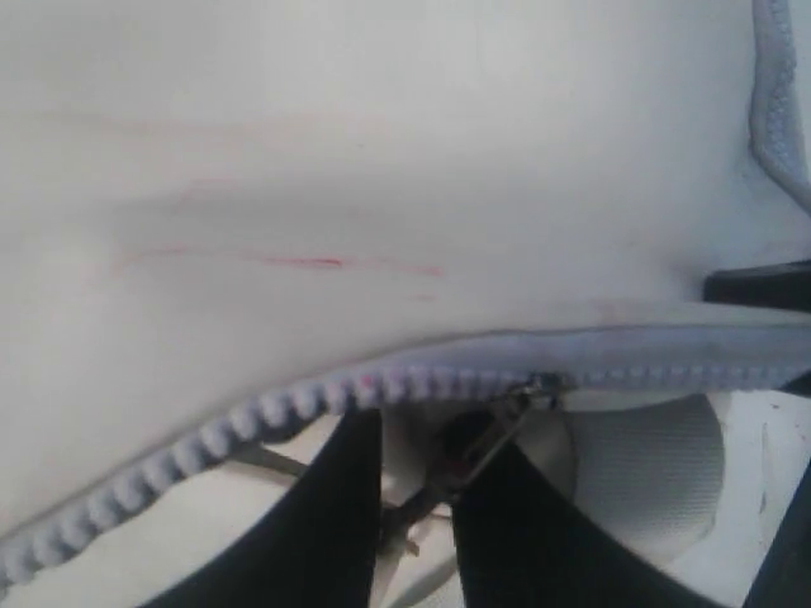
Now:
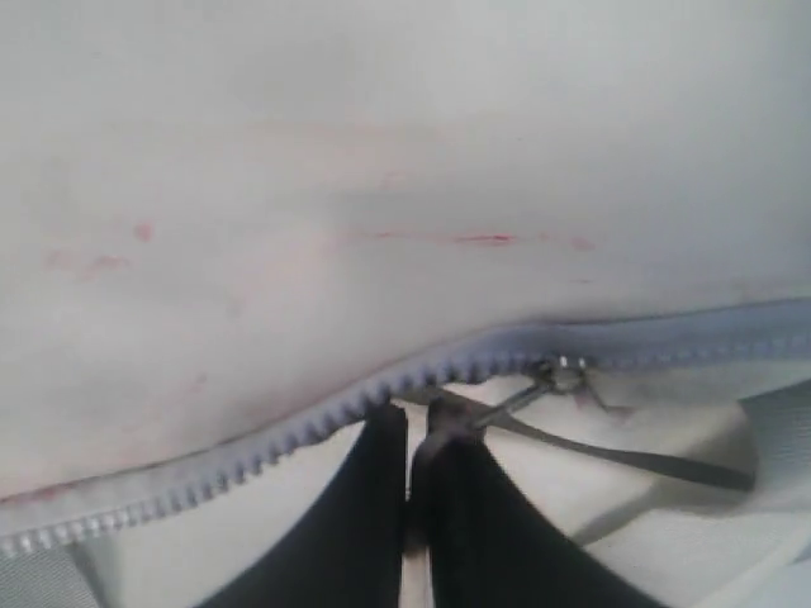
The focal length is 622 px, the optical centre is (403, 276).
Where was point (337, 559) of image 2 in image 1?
on the gripper
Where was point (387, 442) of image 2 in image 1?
on the gripper
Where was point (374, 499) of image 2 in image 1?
on the gripper
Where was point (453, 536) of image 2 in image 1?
on the gripper
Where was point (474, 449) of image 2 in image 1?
on the gripper
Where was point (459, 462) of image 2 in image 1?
on the gripper
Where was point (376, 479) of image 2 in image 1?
on the gripper
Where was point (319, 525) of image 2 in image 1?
on the gripper
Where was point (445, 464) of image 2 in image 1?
on the gripper
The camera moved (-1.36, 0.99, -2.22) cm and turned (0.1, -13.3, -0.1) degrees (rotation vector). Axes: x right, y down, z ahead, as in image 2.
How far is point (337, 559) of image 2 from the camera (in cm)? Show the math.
Same point in image 1: it moves with the camera, so can't triangulate
Depth ~ 6.9 cm
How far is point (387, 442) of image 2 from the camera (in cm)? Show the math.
Same point in image 1: it moves with the camera, so can't triangulate
Depth ~ 9.8 cm
